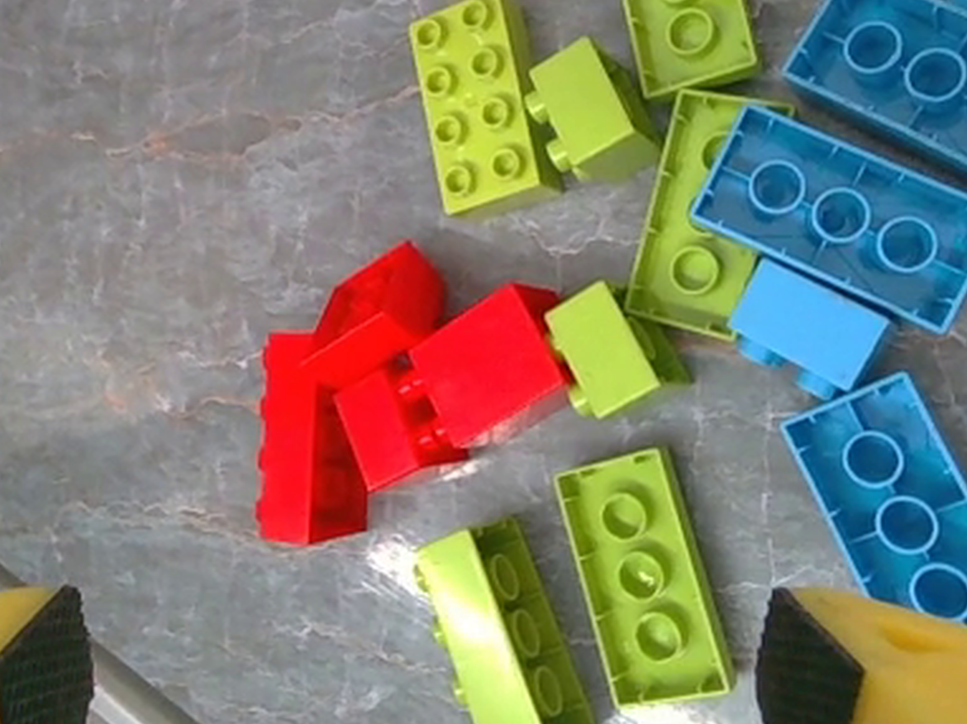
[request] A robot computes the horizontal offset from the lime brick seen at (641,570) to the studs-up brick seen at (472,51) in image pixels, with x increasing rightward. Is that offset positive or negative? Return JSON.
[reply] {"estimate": "negative"}
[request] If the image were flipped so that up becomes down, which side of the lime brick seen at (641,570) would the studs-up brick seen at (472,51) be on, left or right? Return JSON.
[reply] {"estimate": "left"}
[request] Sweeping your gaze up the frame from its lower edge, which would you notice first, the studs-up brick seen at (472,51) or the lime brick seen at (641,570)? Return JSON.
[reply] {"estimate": "the lime brick"}
